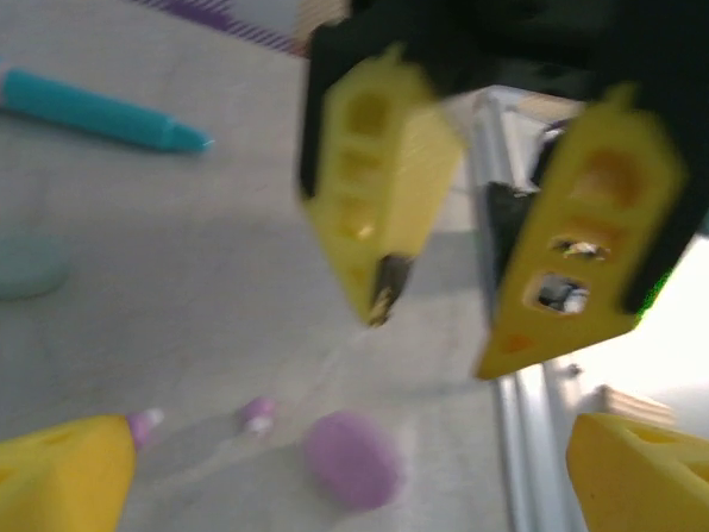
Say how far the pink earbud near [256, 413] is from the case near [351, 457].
I get 6.9cm.
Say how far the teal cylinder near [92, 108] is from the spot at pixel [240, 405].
I get 28.4cm.
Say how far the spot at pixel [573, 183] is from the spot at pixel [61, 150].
I get 43.0cm.
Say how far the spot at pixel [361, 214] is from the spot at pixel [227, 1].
I get 64.5cm.
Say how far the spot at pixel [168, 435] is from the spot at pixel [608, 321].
I get 26.8cm.
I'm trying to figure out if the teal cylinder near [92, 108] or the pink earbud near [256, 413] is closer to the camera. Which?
Should be the pink earbud.
